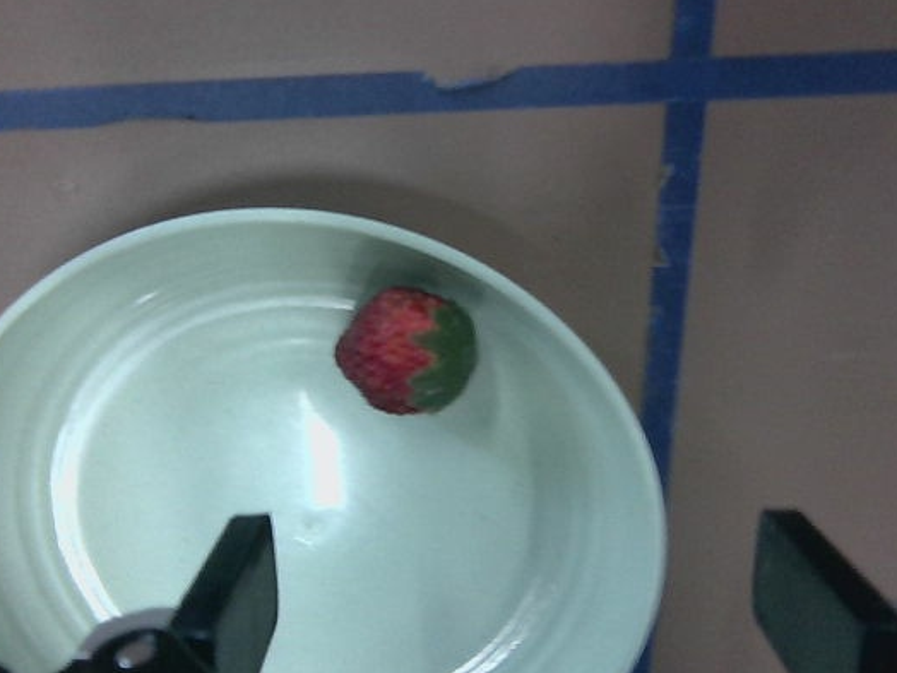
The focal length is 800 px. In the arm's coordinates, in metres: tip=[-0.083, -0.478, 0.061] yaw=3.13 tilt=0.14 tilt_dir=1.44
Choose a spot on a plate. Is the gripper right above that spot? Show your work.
Plate: at (469, 548)
Where the gripper would land: (506, 419)
Gap right in the picture ≈ -0.011 m
Gap up in the picture ≈ -0.043 m
Picture right, in the arm's axes = (cos(yaw), sin(yaw)) = (cos(3.13), sin(3.13)) = (-1.000, 0.012)
Picture up, in the arm's axes = (-sin(yaw), cos(yaw)) = (-0.012, -1.000)
Move = gap right × picture right + gap up × picture up = -0.011 × (-1.000, 0.012) + (-0.043) × (-0.012, -1.000) = (0.012, 0.043) m
New position = tip + move = (-0.083, -0.478) + (0.012, 0.043) = (-0.071, -0.435) m
Distance to move = √(0.012² + 0.043²) = 0.045 m
Lined up (within 0.02 m)? 0.045 ≥ 0.02, so no
